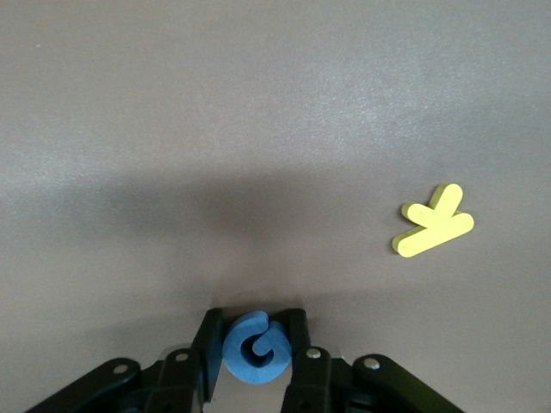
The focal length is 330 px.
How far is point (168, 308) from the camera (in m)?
0.155
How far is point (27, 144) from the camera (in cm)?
14.6
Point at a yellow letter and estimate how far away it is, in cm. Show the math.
Position in the image: (433, 221)
Opposite edges: (421, 204), (438, 244)
Apparent size = sqrt((438 - 421)^2 + (244 - 204)^2) = 43 px
Actual size: about 1.9 cm
Distance from the camera = focal length * actual size / apparent size = 330 * 1.9 / 43 = 14.6 cm
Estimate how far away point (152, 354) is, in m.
0.159
